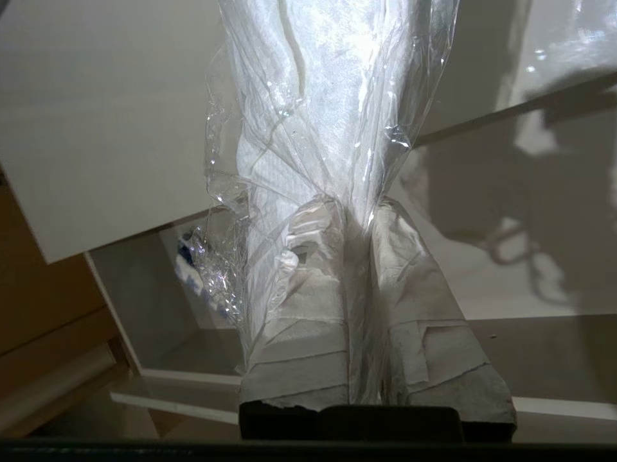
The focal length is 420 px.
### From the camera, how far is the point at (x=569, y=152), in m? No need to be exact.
0.41

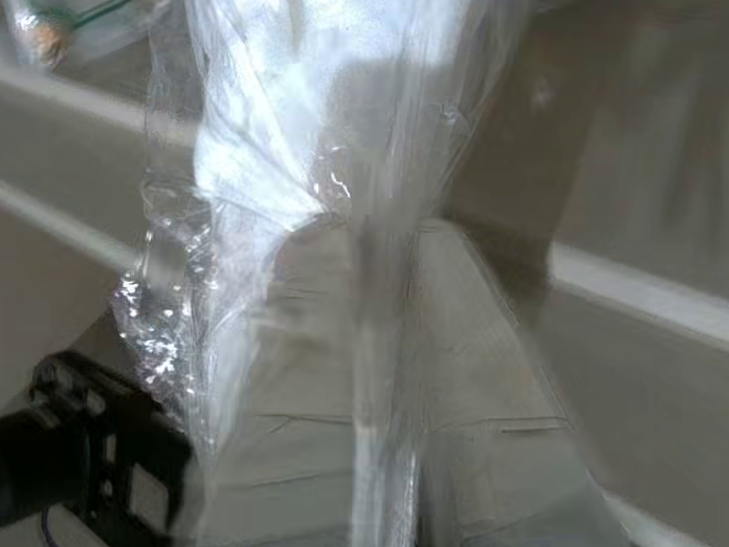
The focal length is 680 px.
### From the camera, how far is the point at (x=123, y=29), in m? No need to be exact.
0.33

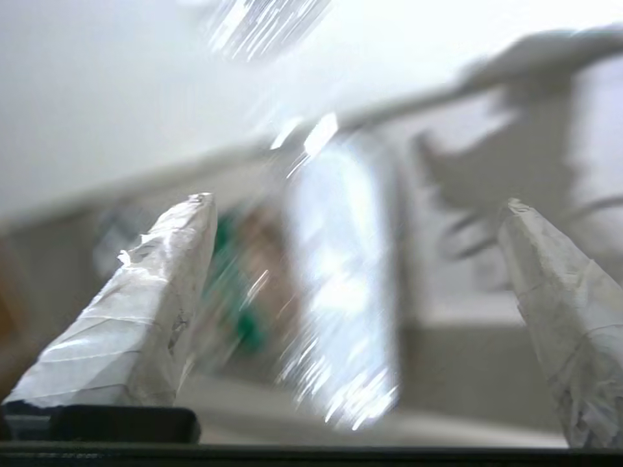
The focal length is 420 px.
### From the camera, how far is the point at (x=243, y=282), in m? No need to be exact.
0.51

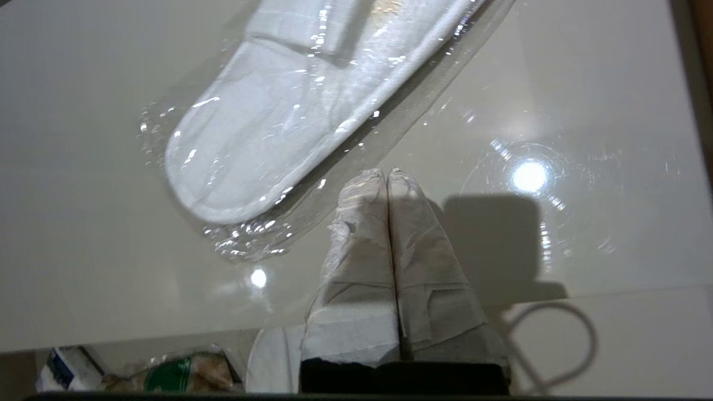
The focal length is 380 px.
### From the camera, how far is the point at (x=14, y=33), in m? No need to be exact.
0.32

